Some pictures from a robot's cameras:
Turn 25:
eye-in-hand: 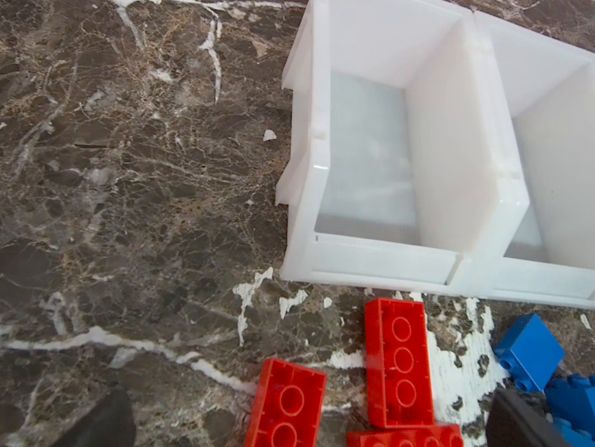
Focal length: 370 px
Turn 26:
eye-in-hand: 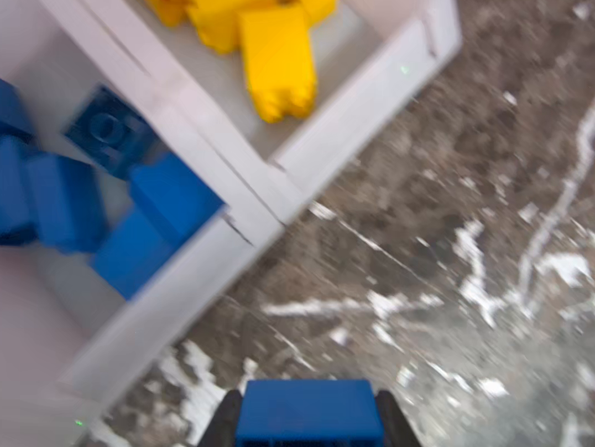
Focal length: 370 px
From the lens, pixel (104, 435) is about 20.1 cm away.
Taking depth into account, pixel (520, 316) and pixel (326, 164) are 12.8 cm apart.
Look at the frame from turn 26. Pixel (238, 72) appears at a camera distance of 20.8 cm.
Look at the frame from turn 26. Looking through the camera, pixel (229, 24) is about 18.6 cm away.
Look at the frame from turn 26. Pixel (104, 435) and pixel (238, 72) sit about 19.2 cm from each other.
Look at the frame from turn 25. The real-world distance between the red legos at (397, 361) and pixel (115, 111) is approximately 22.7 cm.
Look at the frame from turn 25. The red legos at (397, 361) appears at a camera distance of 22.5 cm.
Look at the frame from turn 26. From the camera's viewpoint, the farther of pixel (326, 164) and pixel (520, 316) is pixel (520, 316).
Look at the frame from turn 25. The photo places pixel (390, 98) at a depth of 31.2 cm.
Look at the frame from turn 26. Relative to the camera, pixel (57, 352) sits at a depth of 17.5 cm.
